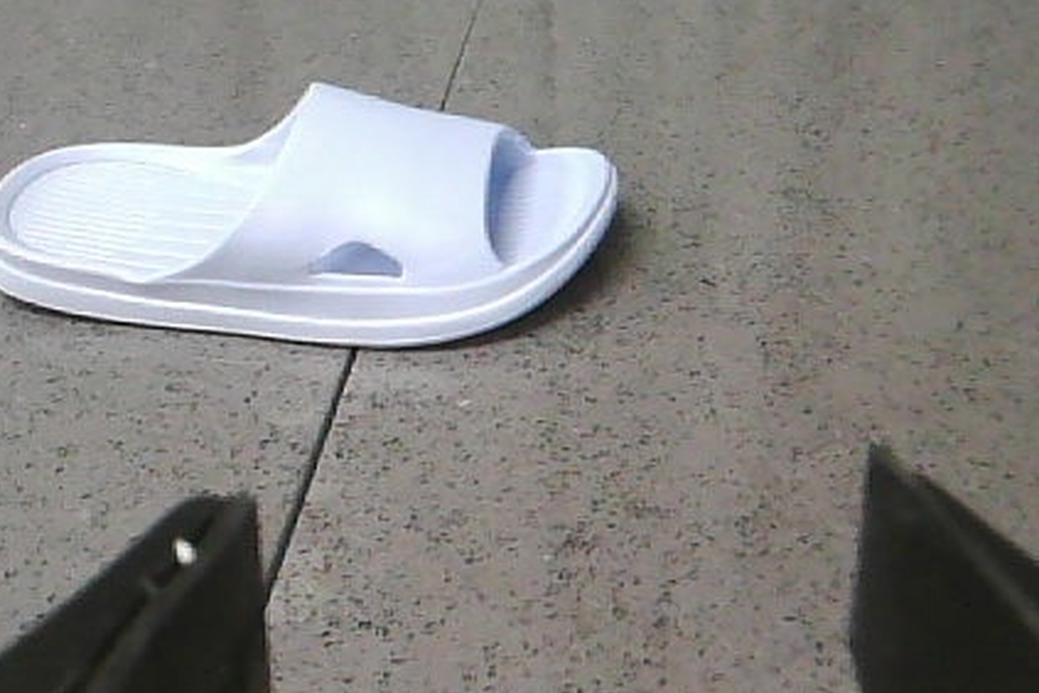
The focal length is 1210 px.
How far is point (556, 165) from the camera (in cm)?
47.0
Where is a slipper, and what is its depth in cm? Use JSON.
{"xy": [377, 222], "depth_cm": 41.7}
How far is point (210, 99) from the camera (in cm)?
58.1
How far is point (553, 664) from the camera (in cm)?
31.7
